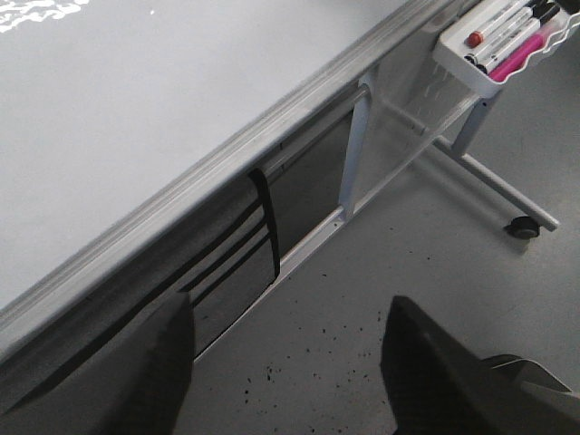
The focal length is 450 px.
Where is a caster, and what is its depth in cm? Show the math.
Pixel: (524, 228)
Endpoints: (514, 219), (532, 237)
Size in the image = sqrt((532 - 514)^2 + (237 - 219)^2) = 25 px
Physical size ≈ 6.0 cm
Distance from the camera = focal length * physical size / size in the image = 450 * 6.0 / 25 = 108.0 cm
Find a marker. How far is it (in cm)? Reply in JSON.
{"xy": [502, 14], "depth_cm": 49.7}
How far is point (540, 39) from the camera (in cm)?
48.8
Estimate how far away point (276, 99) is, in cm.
26.8
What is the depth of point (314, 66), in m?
0.277
